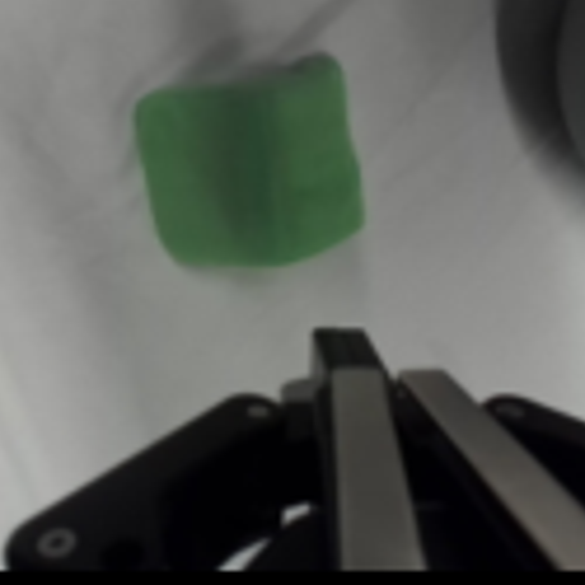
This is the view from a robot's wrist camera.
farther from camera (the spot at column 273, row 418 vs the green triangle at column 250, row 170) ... The green triangle at column 250, row 170.
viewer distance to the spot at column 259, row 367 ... 12.2 inches.
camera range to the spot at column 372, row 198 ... 11.4 inches.
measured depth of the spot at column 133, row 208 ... 10.7 inches.
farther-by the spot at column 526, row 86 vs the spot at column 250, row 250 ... 1.6 inches.
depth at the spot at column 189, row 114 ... 9.2 inches.
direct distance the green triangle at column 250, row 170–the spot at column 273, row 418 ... 5.7 inches.
